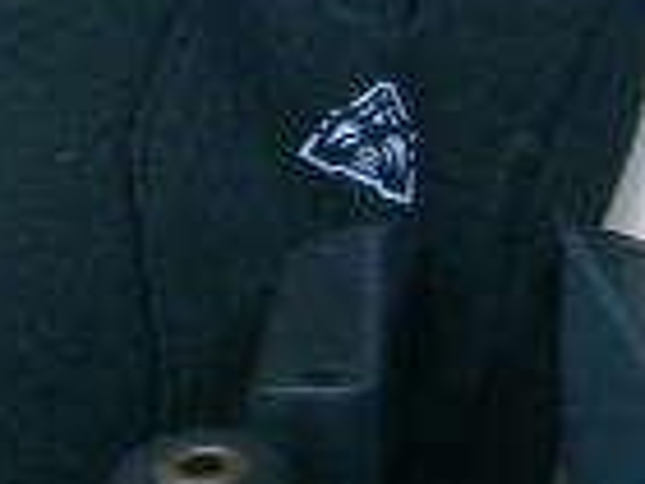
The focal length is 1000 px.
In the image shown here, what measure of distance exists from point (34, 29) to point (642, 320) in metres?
0.08

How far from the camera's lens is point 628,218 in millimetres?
105

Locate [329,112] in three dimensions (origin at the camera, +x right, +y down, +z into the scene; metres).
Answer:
(0.001, -0.014, 0.111)

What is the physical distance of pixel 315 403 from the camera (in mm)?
74

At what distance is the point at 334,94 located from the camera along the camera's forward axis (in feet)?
0.37

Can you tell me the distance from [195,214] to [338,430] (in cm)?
4.2

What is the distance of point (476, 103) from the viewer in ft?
0.36

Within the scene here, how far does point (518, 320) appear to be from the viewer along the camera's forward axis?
0.329 feet

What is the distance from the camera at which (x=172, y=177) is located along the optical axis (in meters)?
0.11

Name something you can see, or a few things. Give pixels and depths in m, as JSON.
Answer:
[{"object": "black glove", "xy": [122, 172], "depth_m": 0.113}]

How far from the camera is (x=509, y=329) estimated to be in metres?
0.10

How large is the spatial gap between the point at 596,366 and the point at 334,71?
4.6 cm

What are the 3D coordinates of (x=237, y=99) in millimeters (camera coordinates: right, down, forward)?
(-9, -16, 115)

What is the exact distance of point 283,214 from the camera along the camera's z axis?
0.11 meters
